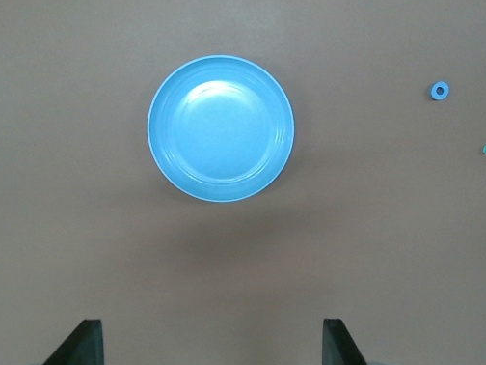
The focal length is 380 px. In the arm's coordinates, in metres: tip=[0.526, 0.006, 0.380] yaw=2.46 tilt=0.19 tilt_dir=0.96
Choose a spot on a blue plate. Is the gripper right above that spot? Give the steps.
Blue plate: pixel (220, 126)
Spot straight below the gripper: (226, 157)
Gap right in the image ≈ -0.007 m
Gap up in the image ≈ 0.044 m
Image right, in the arm's axes = (cos(yaw), sin(yaw)) = (cos(2.46), sin(2.46)) = (-0.777, 0.630)
Image up, in the arm's axes = (-sin(yaw), cos(yaw)) = (-0.630, -0.777)
Move = gap right × image right + gap up × image up = -0.007 × (-0.777, 0.630) + 0.044 × (-0.630, -0.777) = (-0.022, -0.039) m
New position = tip + move = (0.526, 0.006) + (-0.022, -0.039) = (0.504, -0.033) m
Distance to move = √((-0.022)² + (-0.039)²) = 0.045 m
Lined up (within 0.02 m)? 0.045 ≥ 0.02, so no
